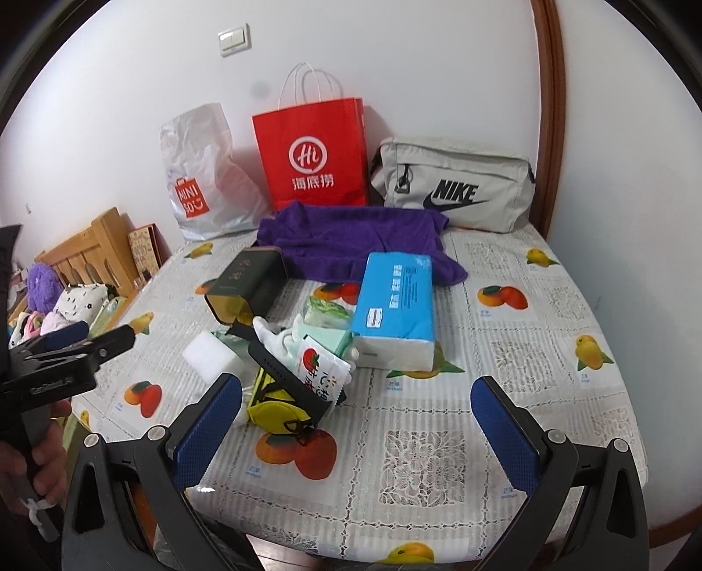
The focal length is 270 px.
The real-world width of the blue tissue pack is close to 8.4 centimeters.
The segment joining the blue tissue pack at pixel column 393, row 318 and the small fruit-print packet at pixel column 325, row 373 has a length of 9.1 centimeters.
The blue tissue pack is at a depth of 27.9 centimeters.
